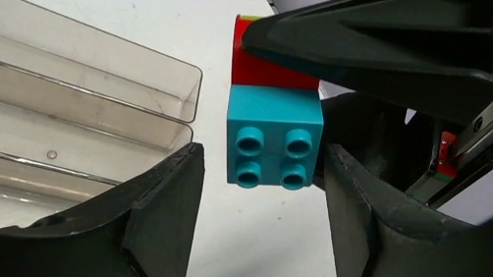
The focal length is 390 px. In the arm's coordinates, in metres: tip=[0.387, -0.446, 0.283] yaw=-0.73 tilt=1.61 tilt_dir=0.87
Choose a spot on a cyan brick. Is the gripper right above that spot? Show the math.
Cyan brick: pixel (274, 122)
Spot straight below the gripper: (262, 152)
Offset right in the image ≈ -0.010 m (measured parallel to the ground, though from here the point appears right of the landing spot)
Offset up in the image ≈ -0.006 m (measured parallel to the ground, though from here the point appears above the landing spot)
Image right, in the arm's axes = (cos(yaw), sin(yaw)) = (cos(-0.73), sin(-0.73)) = (0.745, -0.667)
Image up, in the arm's axes = (-sin(yaw), cos(yaw)) = (0.667, 0.745)
Move = offset right × image right + offset up × image up = -0.010 × (0.745, -0.667) + (-0.006) × (0.667, 0.745) = (-0.011, 0.002) m
New position = tip + move = (0.387, -0.446) + (-0.011, 0.002) = (0.376, -0.444) m
Length of the move = √((-0.011)² + 0.002²) = 0.011 m
Lined up (within 0.02 m)? 0.011 < 0.02, so yes
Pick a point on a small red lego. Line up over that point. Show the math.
Small red lego: pixel (249, 71)
Spot straight below the gripper: (262, 152)
Offset right in the image ≈ -0.020 m
Offset up in the image ≈ 0.015 m
Image right, in the arm's axes = (cos(yaw), sin(yaw)) = (cos(-0.73), sin(-0.73)) = (0.745, -0.667)
Image up, in the arm's axes = (-sin(yaw), cos(yaw)) = (0.667, 0.745)
Move = offset right × image right + offset up × image up = -0.020 × (0.745, -0.667) + 0.015 × (0.667, 0.745) = (-0.005, 0.025) m
New position = tip + move = (0.387, -0.446) + (-0.005, 0.025) = (0.382, -0.421) m
Length of the move = √((-0.005)² + 0.025²) = 0.025 m
Lined up to begin with (within 0.02 m)? 0.025 ≥ 0.02, so no
